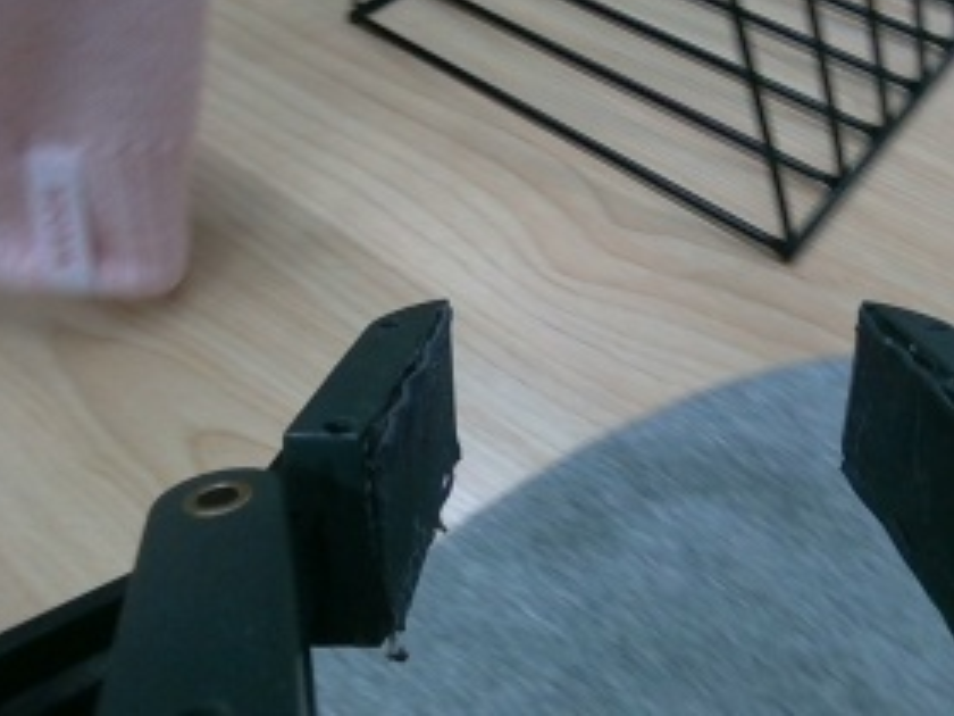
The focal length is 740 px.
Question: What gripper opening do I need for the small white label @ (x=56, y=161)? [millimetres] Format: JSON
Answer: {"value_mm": 14}

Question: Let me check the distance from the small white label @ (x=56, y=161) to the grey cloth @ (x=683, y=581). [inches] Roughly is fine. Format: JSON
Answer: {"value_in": 7}

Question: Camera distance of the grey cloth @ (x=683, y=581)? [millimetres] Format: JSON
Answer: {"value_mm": 158}

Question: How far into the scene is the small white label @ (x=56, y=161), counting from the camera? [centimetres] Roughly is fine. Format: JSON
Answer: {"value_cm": 18}

